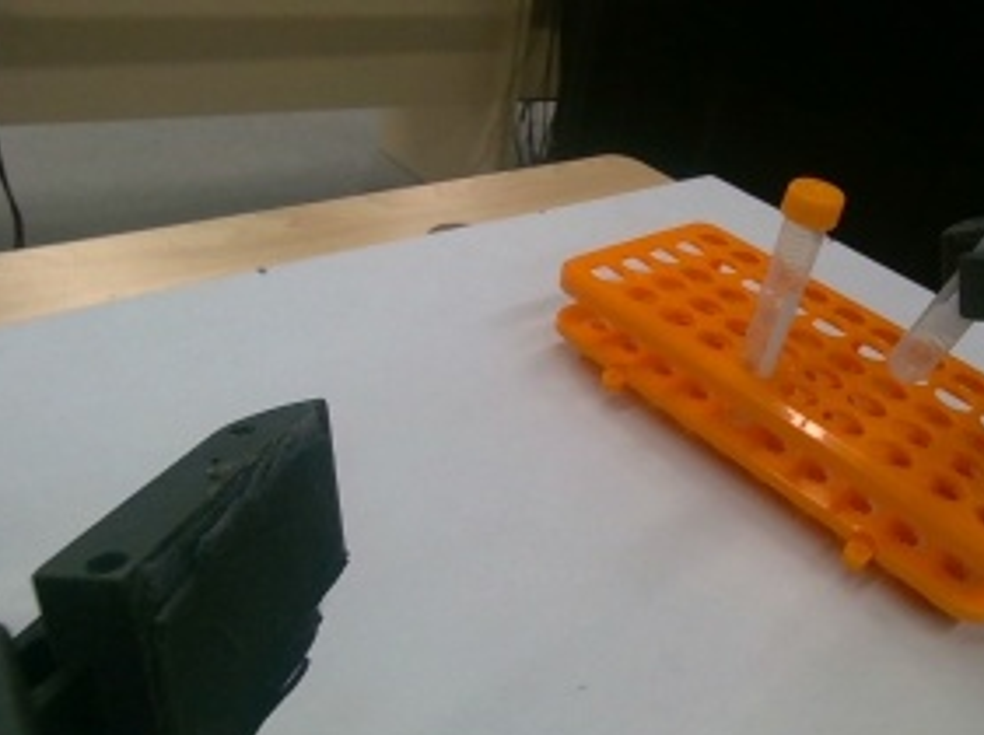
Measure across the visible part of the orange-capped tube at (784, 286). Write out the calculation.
Real size ≈ 8.0 cm
Edge pixels: (756, 371), (820, 181)
Size in the image = √((820 − 756)² + (371 − 181)²) = 200 px
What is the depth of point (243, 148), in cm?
211.7
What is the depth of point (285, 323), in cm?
36.9
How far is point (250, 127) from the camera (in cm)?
223.7
